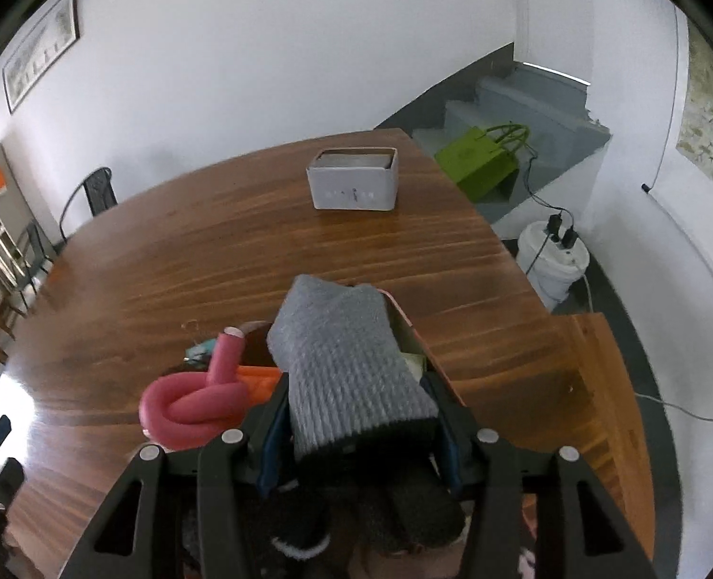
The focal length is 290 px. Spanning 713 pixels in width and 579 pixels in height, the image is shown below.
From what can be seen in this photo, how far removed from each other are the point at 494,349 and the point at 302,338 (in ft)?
0.58

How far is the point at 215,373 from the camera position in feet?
0.44

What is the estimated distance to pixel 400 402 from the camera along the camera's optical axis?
3.32 inches

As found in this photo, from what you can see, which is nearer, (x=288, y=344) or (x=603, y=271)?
(x=288, y=344)

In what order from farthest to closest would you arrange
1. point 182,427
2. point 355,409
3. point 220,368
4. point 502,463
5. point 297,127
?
point 297,127 → point 220,368 → point 182,427 → point 355,409 → point 502,463

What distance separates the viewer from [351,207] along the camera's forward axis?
1.220 ft

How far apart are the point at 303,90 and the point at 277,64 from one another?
0.23 meters

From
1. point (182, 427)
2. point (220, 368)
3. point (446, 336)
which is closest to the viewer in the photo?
point (182, 427)

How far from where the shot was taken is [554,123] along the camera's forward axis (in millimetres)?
831

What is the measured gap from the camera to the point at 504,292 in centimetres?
26.0

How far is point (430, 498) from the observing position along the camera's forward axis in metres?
0.07

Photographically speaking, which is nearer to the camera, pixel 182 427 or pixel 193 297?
pixel 182 427

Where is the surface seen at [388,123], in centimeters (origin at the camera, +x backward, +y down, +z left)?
(-158.7, -102.6, -19.6)

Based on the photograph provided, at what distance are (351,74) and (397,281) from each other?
1.62m

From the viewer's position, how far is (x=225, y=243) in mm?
360

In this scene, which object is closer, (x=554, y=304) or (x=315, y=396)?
(x=315, y=396)

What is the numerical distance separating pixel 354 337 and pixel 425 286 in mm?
180

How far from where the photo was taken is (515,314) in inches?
9.51

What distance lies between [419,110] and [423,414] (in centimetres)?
187.5

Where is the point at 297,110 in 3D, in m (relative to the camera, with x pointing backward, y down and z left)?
(-1.485, -1.072, 0.347)

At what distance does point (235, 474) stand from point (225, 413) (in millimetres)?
72

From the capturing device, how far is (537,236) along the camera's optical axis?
92.6 centimetres

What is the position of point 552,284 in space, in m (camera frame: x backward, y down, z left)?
(-0.904, -0.029, -0.722)
